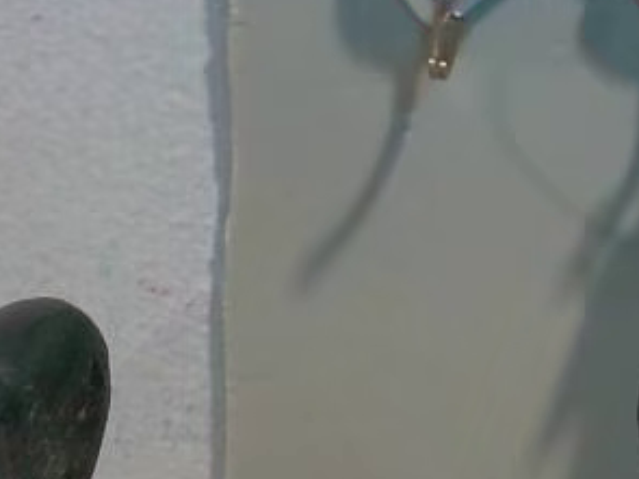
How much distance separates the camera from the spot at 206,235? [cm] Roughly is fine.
23

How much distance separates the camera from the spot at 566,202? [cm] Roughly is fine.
23

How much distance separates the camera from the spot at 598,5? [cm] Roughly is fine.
22

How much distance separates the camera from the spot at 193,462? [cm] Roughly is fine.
24

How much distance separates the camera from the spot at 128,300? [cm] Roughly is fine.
23

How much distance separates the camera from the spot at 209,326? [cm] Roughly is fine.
23

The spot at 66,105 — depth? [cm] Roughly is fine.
22

